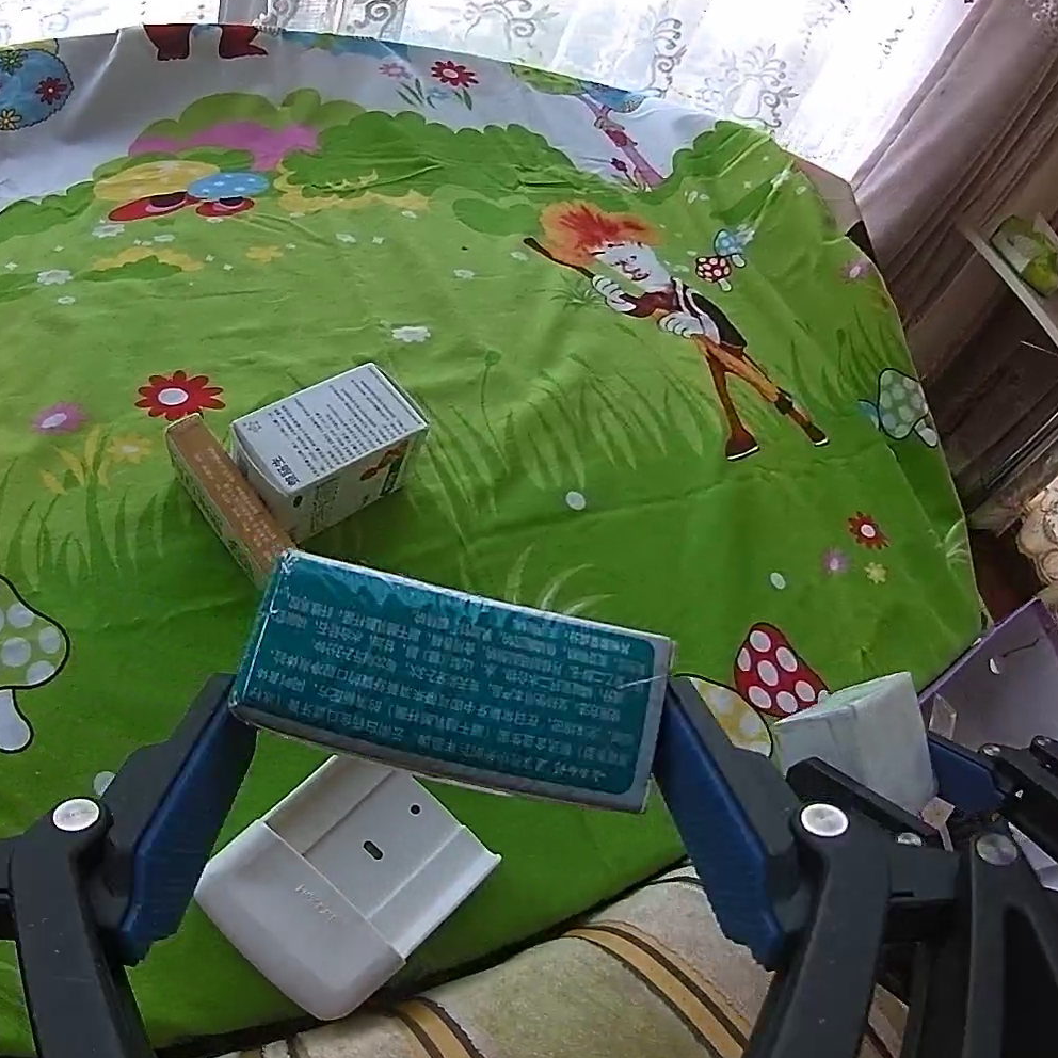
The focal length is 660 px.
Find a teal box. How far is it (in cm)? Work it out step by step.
Pixel: (390, 668)
Endpoints: (431, 775), (473, 595)
Size in pixels = √((473 - 431)² + (775 - 595)²) = 185 px
Actual size ≈ 3.0 cm
Depth = focal length × actual size / size in pixels = 660 × 3.0 / 185 = 10.7 cm
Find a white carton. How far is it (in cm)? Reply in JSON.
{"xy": [331, 447], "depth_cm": 23.6}
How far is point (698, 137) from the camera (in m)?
0.517
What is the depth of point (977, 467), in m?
1.261
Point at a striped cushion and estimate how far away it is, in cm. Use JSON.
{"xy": [604, 1043], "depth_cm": 13.1}
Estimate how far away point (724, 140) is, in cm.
49.8
